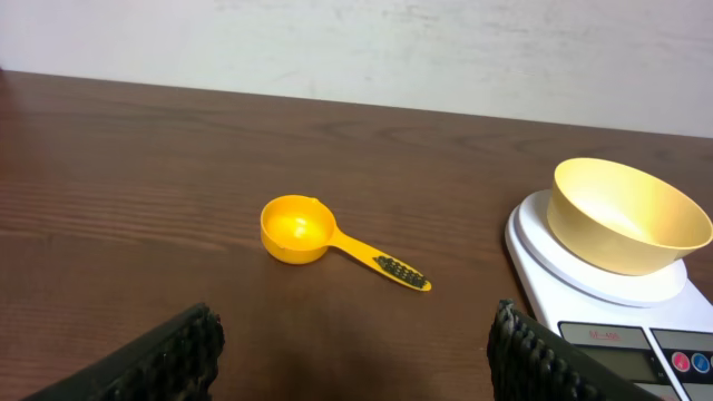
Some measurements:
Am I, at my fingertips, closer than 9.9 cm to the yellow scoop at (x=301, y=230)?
No.
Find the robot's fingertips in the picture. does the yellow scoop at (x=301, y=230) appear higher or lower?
Higher.
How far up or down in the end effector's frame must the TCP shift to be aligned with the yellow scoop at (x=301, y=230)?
Down by 9.6 cm.
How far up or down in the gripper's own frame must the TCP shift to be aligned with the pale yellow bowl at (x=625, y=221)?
Down by 9.5 cm.
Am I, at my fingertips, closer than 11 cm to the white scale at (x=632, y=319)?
No.
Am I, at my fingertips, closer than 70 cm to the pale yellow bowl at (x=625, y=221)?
Yes.
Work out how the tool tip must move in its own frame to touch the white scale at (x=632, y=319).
Right by 21.0 cm, down by 13.0 cm, forward by 13.7 cm.
